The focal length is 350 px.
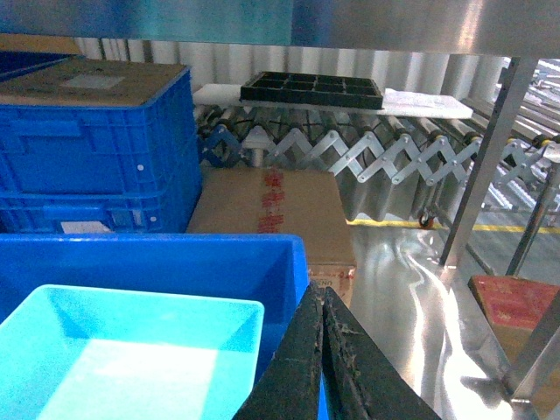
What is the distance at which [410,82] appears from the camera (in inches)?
61.45

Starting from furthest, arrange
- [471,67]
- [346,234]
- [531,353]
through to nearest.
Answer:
[471,67] > [346,234] > [531,353]

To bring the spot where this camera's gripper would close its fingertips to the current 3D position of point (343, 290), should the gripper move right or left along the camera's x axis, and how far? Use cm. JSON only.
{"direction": "right", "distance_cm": 12.2}

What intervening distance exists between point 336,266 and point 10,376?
1.828 ft

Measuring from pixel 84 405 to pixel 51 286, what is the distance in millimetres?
168

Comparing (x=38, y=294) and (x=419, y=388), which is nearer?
(x=38, y=294)

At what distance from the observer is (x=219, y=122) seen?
109.8cm

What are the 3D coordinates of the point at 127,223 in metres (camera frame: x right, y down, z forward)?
(-0.303, 0.013, 0.667)

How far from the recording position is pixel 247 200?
916 mm

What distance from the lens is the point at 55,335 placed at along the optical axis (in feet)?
1.681

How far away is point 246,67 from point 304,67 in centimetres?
27.6

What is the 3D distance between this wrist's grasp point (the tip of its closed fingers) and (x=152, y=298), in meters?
0.436

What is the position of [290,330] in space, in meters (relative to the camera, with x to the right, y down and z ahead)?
(0.002, 0.026, 0.079)

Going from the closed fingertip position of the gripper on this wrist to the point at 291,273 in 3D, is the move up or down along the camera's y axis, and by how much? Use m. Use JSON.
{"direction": "down", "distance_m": 0.052}

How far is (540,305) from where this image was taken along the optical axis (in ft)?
3.137

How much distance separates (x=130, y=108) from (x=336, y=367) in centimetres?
58.7

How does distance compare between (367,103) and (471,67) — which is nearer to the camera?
(367,103)

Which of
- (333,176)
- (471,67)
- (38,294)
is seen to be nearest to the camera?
(38,294)

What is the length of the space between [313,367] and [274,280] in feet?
1.512

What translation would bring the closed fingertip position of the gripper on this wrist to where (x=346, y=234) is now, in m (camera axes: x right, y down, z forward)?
(0.137, 0.018, 0.716)

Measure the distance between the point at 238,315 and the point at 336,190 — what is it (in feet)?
1.853

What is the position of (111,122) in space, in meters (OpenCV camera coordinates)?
(-0.285, -0.155, 0.569)

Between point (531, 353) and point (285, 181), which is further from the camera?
point (285, 181)

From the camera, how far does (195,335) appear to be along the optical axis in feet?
1.681

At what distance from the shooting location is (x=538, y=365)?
0.615 meters

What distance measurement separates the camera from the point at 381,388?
65 mm

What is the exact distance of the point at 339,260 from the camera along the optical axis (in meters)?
0.746
